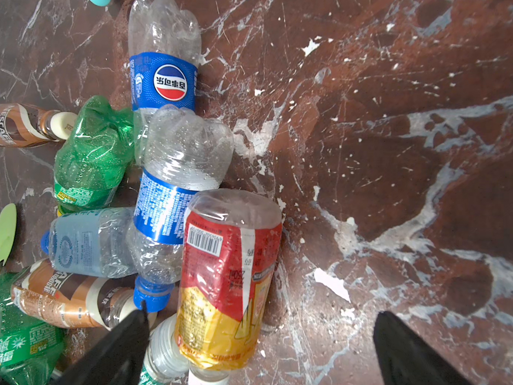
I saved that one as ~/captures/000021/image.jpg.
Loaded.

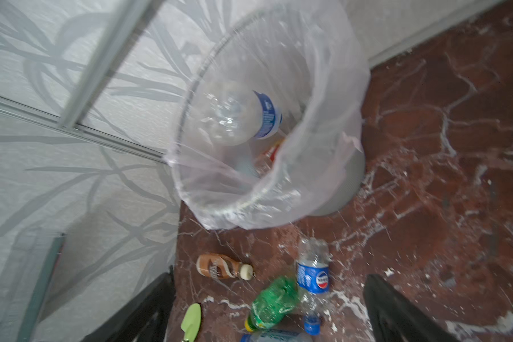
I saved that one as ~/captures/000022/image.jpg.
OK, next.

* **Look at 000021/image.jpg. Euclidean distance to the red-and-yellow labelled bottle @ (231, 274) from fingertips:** 5cm
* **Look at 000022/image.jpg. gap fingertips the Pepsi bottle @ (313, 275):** 31cm
